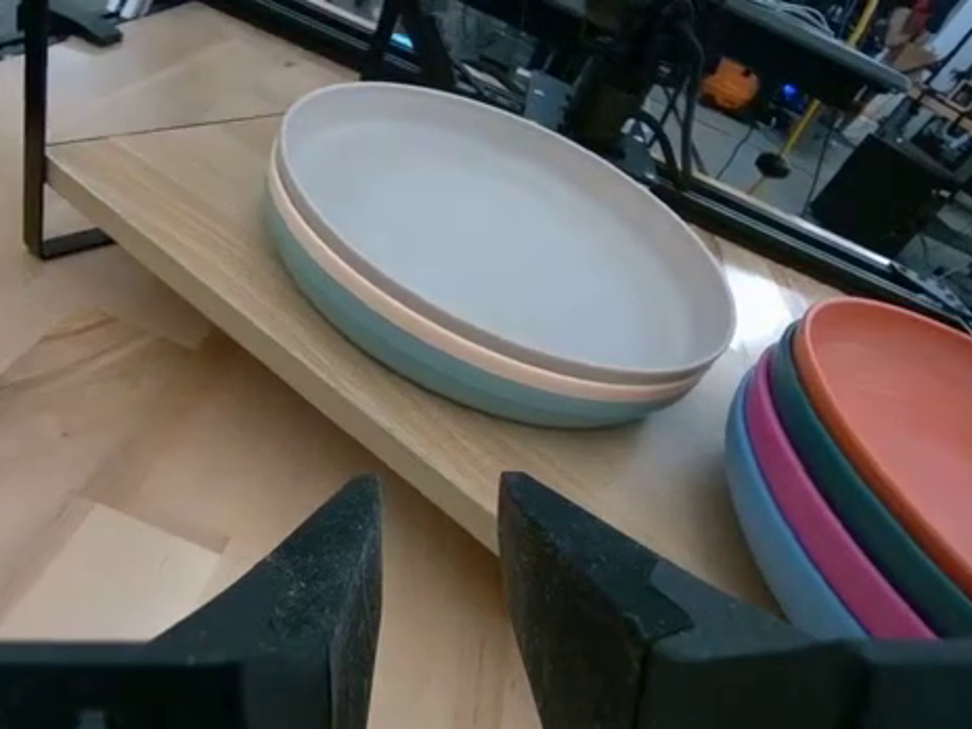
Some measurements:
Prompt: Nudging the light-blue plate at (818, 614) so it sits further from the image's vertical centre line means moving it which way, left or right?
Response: Right

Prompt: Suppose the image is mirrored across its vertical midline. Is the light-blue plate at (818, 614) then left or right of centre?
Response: Left

